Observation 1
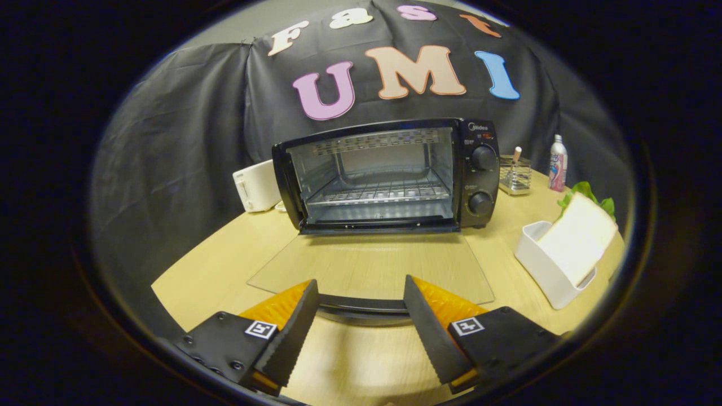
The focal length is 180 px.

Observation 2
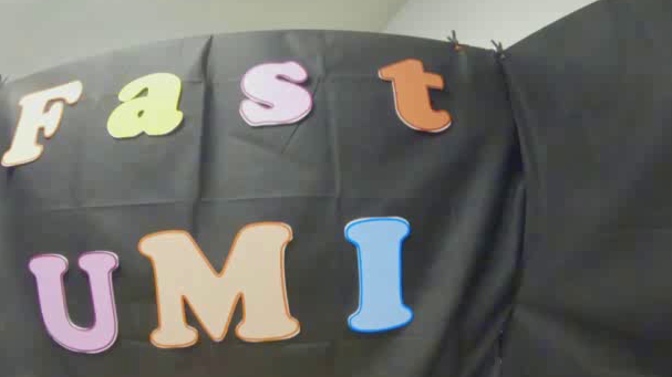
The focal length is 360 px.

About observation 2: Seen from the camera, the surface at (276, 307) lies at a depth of 780 millimeters.
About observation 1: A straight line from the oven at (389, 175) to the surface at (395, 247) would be 273 millimeters long.
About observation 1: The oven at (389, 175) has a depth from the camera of 484 millimeters.
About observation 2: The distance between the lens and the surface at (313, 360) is 763 millimeters.
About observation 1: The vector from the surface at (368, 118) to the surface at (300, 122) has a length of 323 millimeters.
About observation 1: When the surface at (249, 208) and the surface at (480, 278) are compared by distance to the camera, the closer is the surface at (480, 278).
